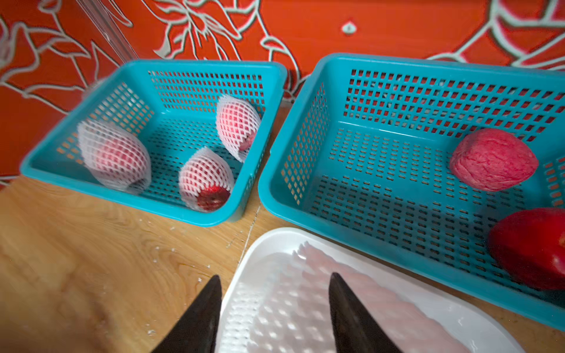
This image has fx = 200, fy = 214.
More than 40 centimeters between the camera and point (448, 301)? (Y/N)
N.

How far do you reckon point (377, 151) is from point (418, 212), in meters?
Roughly 0.106 meters.

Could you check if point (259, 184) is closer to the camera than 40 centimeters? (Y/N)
Y.

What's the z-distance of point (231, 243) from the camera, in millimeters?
Roughly 293 millimeters.

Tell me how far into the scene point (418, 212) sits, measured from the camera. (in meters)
Roughly 0.271 meters.

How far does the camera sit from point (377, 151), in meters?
Roughly 0.330 meters.

